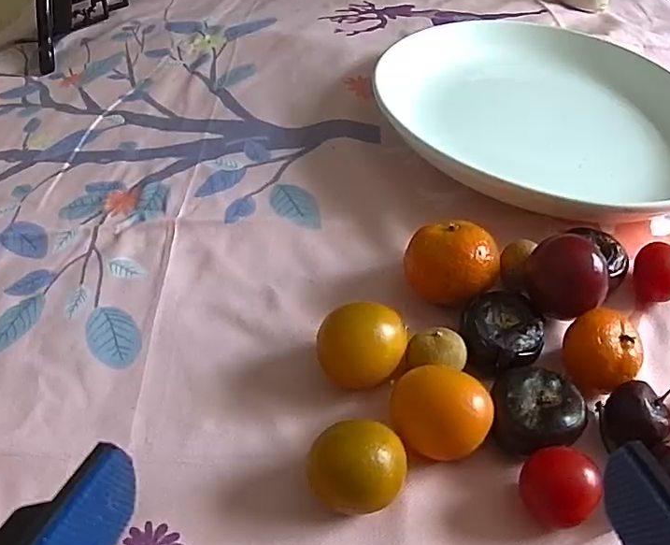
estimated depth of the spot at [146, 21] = 0.558m.
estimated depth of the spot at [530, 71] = 0.433m.
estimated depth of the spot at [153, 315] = 0.278m.
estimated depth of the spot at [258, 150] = 0.374m.
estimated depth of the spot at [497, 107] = 0.393m.
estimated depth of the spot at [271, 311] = 0.278m.
